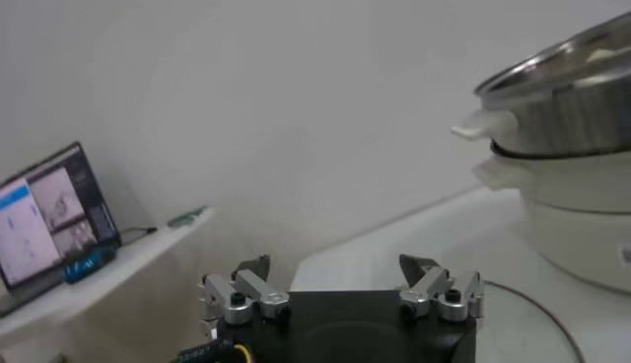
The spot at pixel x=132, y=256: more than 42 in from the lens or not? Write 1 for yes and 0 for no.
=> 0
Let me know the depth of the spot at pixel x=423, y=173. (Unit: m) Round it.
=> 0.69 m
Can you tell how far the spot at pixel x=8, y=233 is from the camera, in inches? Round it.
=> 31 in
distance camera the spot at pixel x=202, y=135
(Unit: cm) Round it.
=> 75 cm
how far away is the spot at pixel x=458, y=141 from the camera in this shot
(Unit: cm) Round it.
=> 66 cm
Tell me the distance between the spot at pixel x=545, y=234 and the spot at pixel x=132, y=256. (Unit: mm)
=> 544 mm
